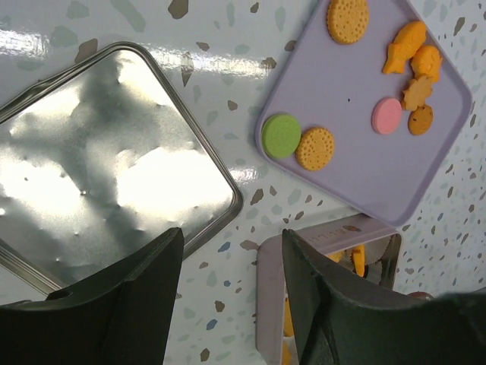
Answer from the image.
left or right: which way does the pink cookie at 387,113 go to reach the round dotted cookie at 314,152?
[a] left
[b] right

[a]

is the orange fish-shaped cookie at 411,38 left or right of the tray at 331,84 in this picture?
[a] right
[b] left

[a]

With respect to the picture, does the orange fish-shaped cookie at 411,38 head down or up to reach the round dotted cookie at 314,152?
[a] down
[b] up

[a]

With respect to the image's vertical axis, is the pink cookie at 387,113 displaced down or up from the orange fish-shaped cookie at 411,38?
[a] down
[b] up

[a]

In image coordinates, must the round dotted cookie at 314,152 move up or down to reach the tray at 331,84?
[a] up
[b] down

[a]

